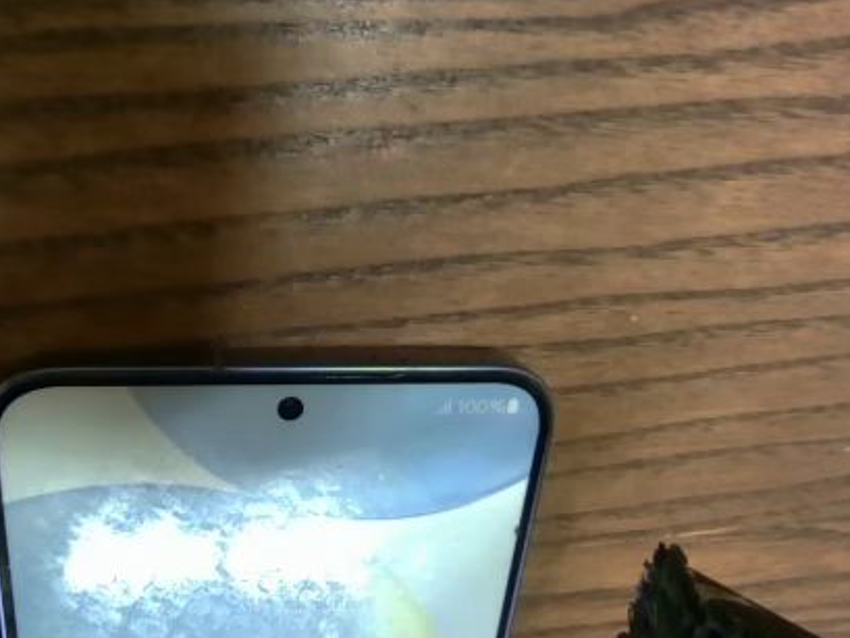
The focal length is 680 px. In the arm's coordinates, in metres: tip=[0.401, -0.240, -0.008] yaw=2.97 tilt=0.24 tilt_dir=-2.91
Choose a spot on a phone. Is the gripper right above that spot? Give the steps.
Phone: pixel (258, 520)
Where the gripper would land: (319, 588)
Error right in the picture ≈ -0.008 m
Error up in the picture ≈ 0.012 m
Picture right, in the arm's axes = (cos(yaw), sin(yaw)) = (cos(2.97), sin(2.97)) = (-0.985, 0.171)
Picture up, in the arm's axes = (-sin(yaw), cos(yaw)) = (-0.171, -0.985)
Move = error right * picture right + error up * picture up = -0.008 * (-0.985, 0.171) + 0.012 * (-0.171, -0.985) = (0.006, -0.013) m
New position = tip + move = (0.401, -0.240) + (0.006, -0.013) = (0.407, -0.253) m
Distance to move = sqrt(0.006^2 + (-0.013)^2) = 0.014 m
Lined up (within 0.02 m)? 0.014 < 0.02, so yes
